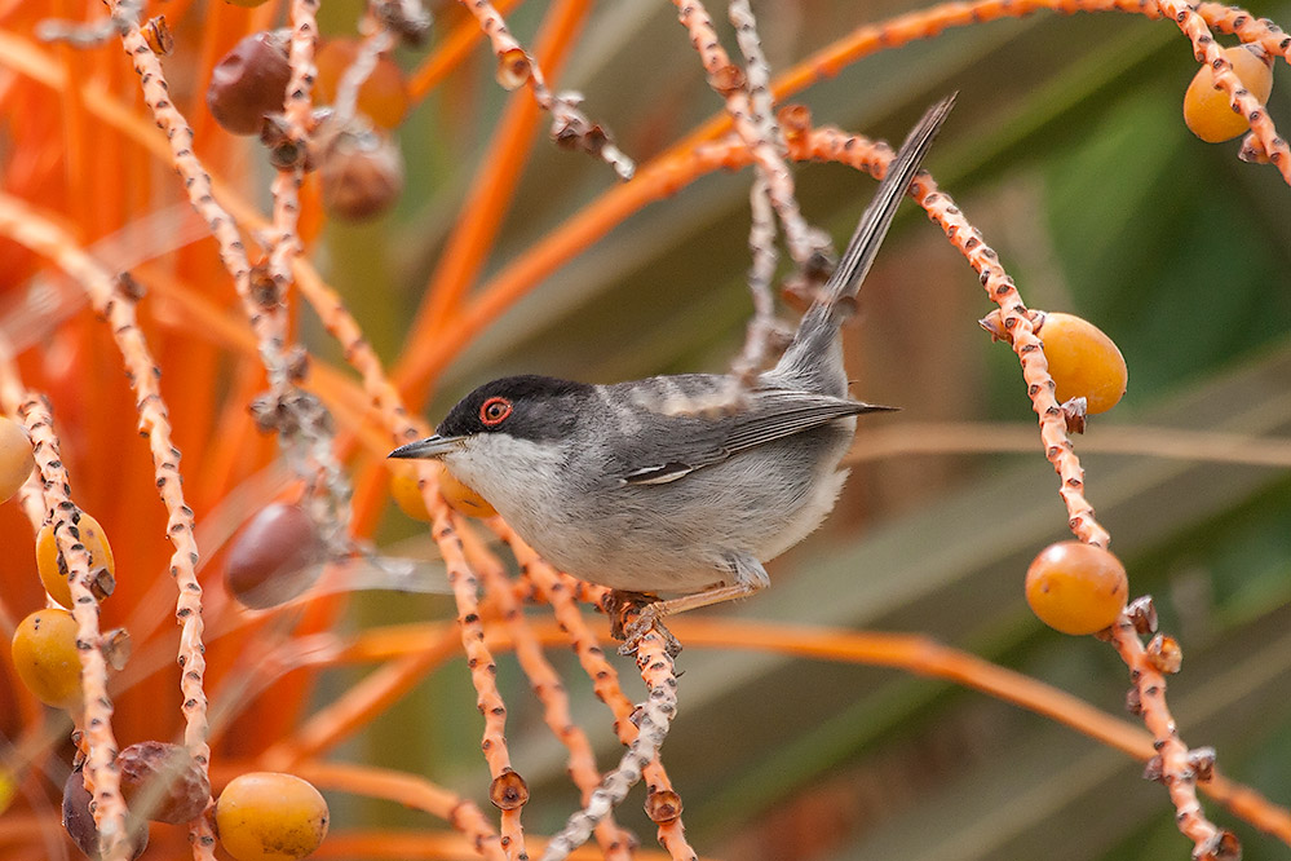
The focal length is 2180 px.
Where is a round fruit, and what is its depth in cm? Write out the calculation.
Pixel: (274, 556)
Endpoints: (241, 600), (306, 515)
Apparent size = sqrt((306 - 241)**2 + (600 - 515)**2) = 107 px
Real size ~ 1.7 cm
Depth = focal length * real size / apparent size = 2180 * 1.7 / 107 = 34.6 cm
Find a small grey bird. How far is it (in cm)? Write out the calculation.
Pixel: (680, 449)
Endpoints: (521, 534), (951, 104)
Apparent size = sqrt((951 - 521)**2 + (534 - 104)**2) = 608 px
Real size ~ 12.8 cm
Depth = focal length * real size / apparent size = 2180 * 12.8 / 608 = 45.9 cm
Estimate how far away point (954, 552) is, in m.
0.517
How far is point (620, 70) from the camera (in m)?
0.537
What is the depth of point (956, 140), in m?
0.534
